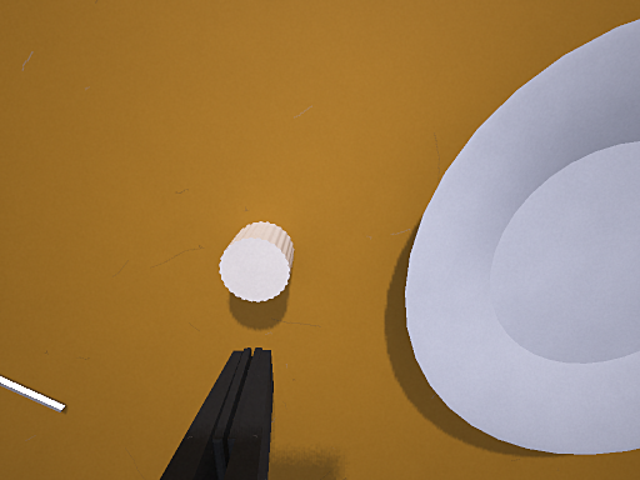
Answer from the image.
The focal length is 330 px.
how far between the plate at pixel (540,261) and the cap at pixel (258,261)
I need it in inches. 3.8 in
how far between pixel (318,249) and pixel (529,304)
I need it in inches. 3.1 in
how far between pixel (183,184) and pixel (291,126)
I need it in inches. 1.6 in
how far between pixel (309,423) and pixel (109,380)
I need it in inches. 3.4 in
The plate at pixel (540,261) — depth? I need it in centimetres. 11.3 cm
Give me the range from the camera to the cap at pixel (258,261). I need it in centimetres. 9.9 cm
